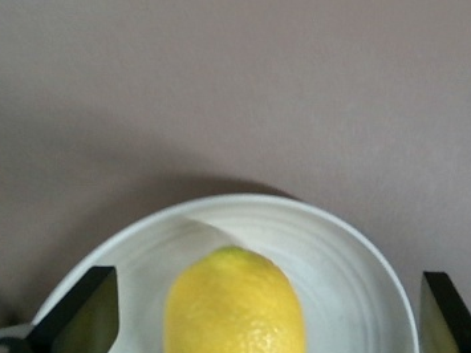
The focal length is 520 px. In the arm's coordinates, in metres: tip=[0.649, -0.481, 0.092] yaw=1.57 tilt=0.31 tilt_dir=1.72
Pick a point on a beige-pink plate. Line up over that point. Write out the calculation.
Beige-pink plate: at (365, 296)
Where the gripper would land: (240, 245)
Offset right in the image ≈ 0.069 m
Offset up in the image ≈ -0.044 m
Image right, in the arm's axes = (cos(yaw), sin(yaw)) = (cos(1.57), sin(1.57)) = (0.001, 1.000)
Image up, in the arm's axes = (-sin(yaw), cos(yaw)) = (-1.000, 0.001)
Move = offset right × image right + offset up × image up = 0.069 × (0.001, 1.000) + (-0.044) × (-1.000, 0.001) = (0.044, 0.069) m
New position = tip + move = (0.649, -0.481) + (0.044, 0.069) = (0.693, -0.412) m
Length of the move = √(0.044² + 0.069²) = 0.082 m
Lined up to begin with (within 0.02 m)? 0.082 ≥ 0.02, so no
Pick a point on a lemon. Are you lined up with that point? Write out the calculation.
Lemon: at (236, 329)
Where the gripper would land: (240, 245)
Offset right in the image ≈ -0.007 m
Offset up in the image ≈ -0.024 m
Image right, in the arm's axes = (cos(yaw), sin(yaw)) = (cos(1.57), sin(1.57)) = (0.001, 1.000)
Image up, in the arm's axes = (-sin(yaw), cos(yaw)) = (-1.000, 0.001)
Move = offset right × image right + offset up × image up = -0.007 × (0.001, 1.000) + (-0.024) × (-1.000, 0.001) = (0.024, -0.007) m
New position = tip + move = (0.649, -0.481) + (0.024, -0.007) = (0.673, -0.488) m
Length of the move = √(0.024² + (-0.007)²) = 0.025 m
Lined up (within 0.02 m)? 0.025 ≥ 0.02, so no
